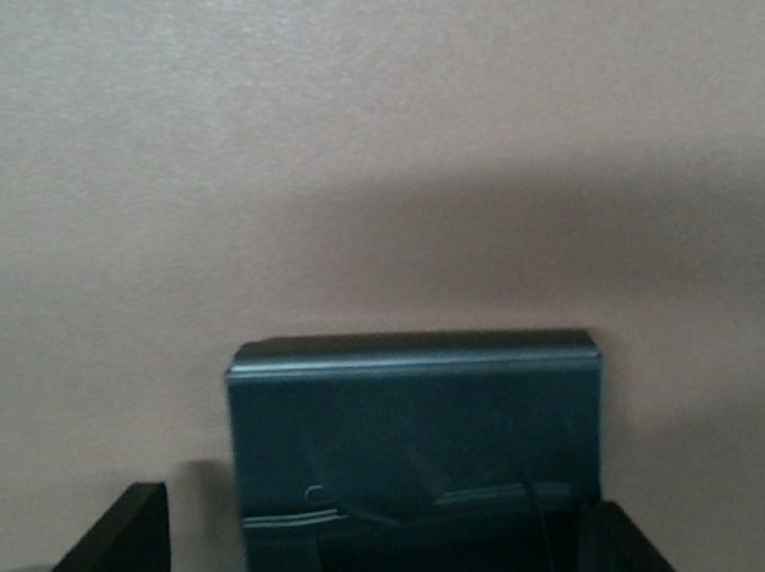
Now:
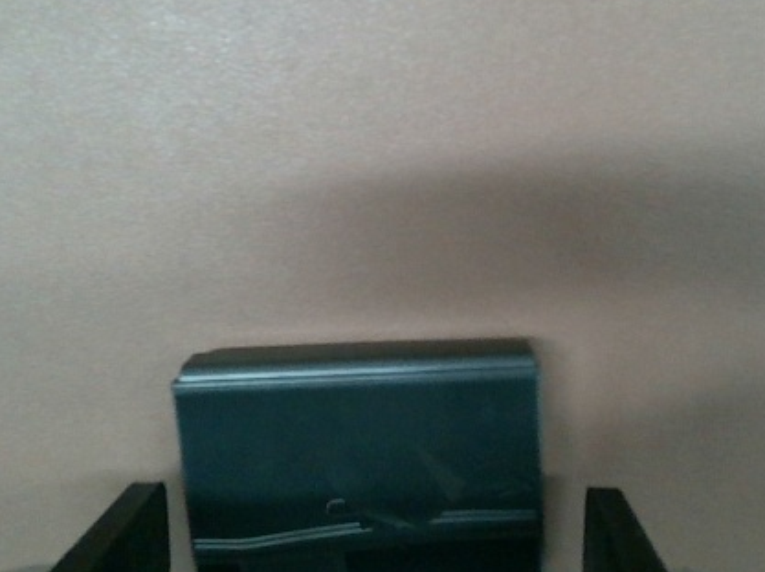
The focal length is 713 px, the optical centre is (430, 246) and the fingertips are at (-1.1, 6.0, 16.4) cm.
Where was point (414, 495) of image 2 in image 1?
[467, 489]
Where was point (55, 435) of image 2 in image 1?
[102, 422]
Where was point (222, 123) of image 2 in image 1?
[278, 106]
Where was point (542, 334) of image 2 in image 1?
[599, 325]
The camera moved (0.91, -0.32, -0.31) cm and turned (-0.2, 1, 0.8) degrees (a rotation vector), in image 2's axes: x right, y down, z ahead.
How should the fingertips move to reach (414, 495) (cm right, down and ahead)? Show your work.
Same point in image 1: (467, 489)
Lens distortion: small
Without the rotation = (467, 489) rotated by (0.2, -1, -0.8) degrees = (458, 486)
Shift in x = 458 - 414 = 44 px
Pixels from centre = 458 - 430 = 28 px
Depth = (focal length * move right - pixels from centre * move ahead) / shift = (713 * 0.91 - 28 * (-0.31)) / 44 = (648.83 - (-8.68)) / 44 = 657.51 / 44 = 14.9 cm
Right of the camera = (x - centre x) * depth / focal length = (414 - 430) * 14.9 / 713 = -0.3 cm
Down from the camera = (y - centre y) * depth / focal length = (495 - 246) * 14.9 / 713 = 5.2 cm
From the fingertips = (right, down, depth) - fingertips = (-0.3, 5.2, 14.9) - (-1.1, 6.0, 16.4) = (0.8, -0.8, -1.5) cm
Is that point where the fingertips would close? yes
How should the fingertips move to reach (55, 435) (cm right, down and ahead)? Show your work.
Same point in image 1: (102, 422)
Lens distortion: small
Without the rotation = (102, 422) rotated by (0.2, -1, -0.8) degrees = (90, 425)
Shift in x = 90 - 55 = 35 px
Pixels from centre = 90 - 430 = -340 px
Depth = (focal length * move right - pixels from centre * move ahead) / shift = (713 * 0.91 - (-340) * (-0.31)) / 35 = (648.83 - 105.4) / 35 = 543.43 / 35 = 15.5 cm
Right of the camera = (x - centre x) * depth / focal length = (55 - 430) * 15.5 / 713 = -8.2 cm
Down from the camera = (y - centre y) * depth / focal length = (435 - 246) * 15.5 / 713 = 4.1 cm
From the fingertips = (right, down, depth) - fingertips = (-8.2, 4.1, 15.5) - (-1.1, 6.0, 16.4) = (-7.1, -1.9, -0.9) cm
Is that point where the fingertips would close? no
